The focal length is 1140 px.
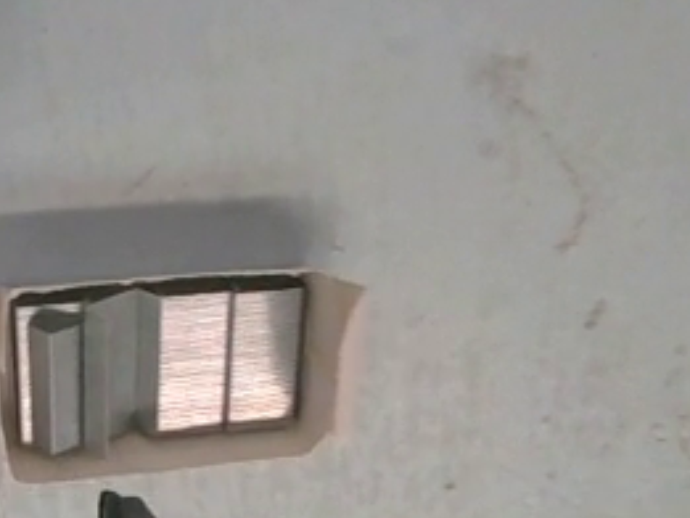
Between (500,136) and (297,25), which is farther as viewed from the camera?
(500,136)

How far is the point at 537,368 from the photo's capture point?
0.230 m

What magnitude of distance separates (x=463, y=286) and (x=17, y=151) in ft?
0.281

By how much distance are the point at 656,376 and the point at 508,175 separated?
0.057 m

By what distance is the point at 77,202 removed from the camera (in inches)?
7.22

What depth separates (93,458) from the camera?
0.190 m

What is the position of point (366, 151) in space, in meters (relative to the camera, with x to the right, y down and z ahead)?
(0.002, -0.018, 0.200)

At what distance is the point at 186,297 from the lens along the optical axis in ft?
0.614

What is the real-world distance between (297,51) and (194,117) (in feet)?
0.063

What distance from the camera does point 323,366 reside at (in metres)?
0.206

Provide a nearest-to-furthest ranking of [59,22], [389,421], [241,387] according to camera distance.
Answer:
[59,22] < [241,387] < [389,421]

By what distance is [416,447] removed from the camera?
22.7cm

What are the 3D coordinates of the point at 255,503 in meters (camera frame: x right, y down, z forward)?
(-0.017, 0.047, 0.217)

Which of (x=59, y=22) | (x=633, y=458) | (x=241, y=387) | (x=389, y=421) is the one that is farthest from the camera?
(x=633, y=458)

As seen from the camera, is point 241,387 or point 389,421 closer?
point 241,387

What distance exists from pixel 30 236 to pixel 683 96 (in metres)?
0.116

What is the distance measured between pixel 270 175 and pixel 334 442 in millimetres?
55

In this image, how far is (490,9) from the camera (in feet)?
0.656

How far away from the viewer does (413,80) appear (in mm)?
199

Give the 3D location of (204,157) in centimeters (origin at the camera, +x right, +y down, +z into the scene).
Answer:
(-2.3, -1.7, 18.9)

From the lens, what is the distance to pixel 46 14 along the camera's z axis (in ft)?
0.563

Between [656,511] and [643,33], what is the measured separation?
0.333 ft
